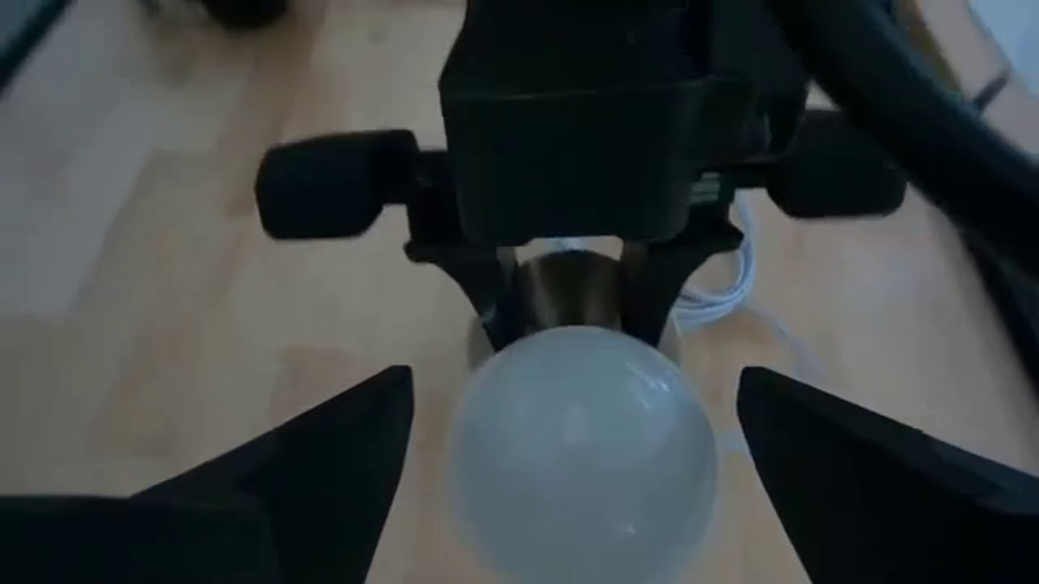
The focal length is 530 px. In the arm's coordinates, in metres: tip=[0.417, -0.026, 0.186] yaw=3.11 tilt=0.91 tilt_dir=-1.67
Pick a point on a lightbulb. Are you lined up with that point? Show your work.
Lightbulb: at (582, 489)
Where the gripper would land, going straight down: (572, 390)
Error right in the picture ≈ 0.003 m
Error up in the picture ≈ -0.019 m
Picture right, in the arm's axes = (cos(yaw), sin(yaw)) = (cos(3.11), sin(3.11)) = (-1.000, 0.032)
Picture up, in the arm's axes = (-sin(yaw), cos(yaw)) = (-0.032, -1.000)
Move = error right × picture right + error up × picture up = 0.003 × (-1.000, 0.032) + (-0.019) × (-0.032, -1.000) = (-0.002, 0.019) m
Target = tip + move = (0.417, -0.026) + (-0.002, 0.019) = (0.415, -0.007) m
Distance to move = √((-0.002)² + 0.019²) = 0.019 m
Lined up (within 0.02 m)? 0.019 < 0.02, so yes
